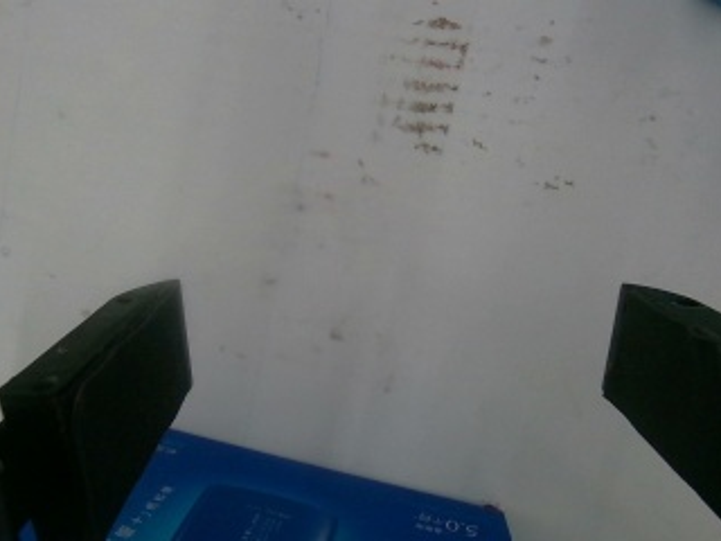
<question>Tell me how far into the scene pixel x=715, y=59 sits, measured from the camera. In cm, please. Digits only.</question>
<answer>25</answer>
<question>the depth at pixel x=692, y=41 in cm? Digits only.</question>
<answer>25</answer>
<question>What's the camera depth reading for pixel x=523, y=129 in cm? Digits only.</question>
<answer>26</answer>
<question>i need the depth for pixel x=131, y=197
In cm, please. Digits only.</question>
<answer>29</answer>
